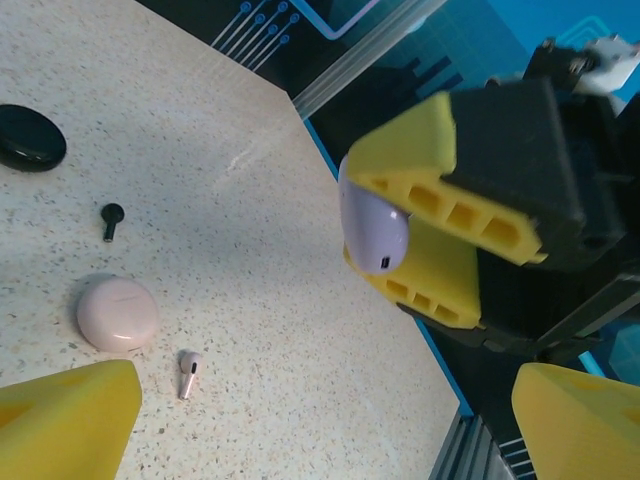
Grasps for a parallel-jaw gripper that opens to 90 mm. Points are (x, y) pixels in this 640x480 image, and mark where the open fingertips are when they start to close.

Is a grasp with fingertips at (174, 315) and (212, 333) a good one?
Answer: No

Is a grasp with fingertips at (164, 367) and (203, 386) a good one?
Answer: Yes

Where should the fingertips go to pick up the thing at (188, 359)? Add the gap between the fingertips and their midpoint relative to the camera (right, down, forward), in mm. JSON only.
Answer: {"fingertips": [[164, 369], [203, 384]], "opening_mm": 32, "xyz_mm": [-94, 96, 269]}

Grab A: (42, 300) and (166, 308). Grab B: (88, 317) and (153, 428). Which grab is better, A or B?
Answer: A

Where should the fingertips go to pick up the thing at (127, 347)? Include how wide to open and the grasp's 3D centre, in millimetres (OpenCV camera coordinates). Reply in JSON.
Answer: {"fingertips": [[75, 277], [152, 359]], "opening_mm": 71, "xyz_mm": [-132, 51, 249]}

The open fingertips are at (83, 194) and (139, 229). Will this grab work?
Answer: Yes

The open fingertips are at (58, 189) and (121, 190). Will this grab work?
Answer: No

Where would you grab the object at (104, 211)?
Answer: [[76, 224], [136, 218]]

